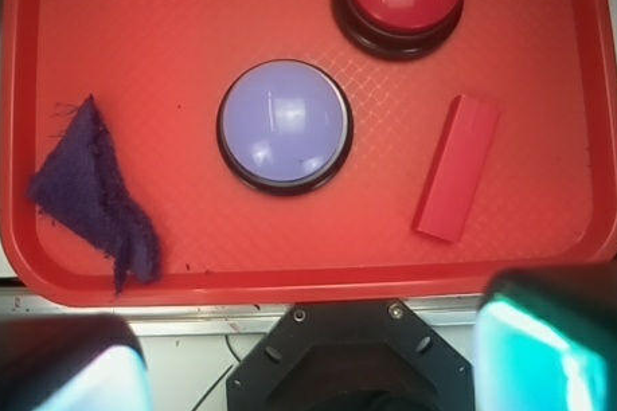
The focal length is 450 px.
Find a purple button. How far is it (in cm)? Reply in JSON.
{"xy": [284, 122], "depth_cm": 25.9}
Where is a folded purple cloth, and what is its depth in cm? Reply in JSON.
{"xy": [94, 196], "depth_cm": 26.3}
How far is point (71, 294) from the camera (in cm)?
27.0
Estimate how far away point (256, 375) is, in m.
0.26
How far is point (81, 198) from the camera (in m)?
0.27
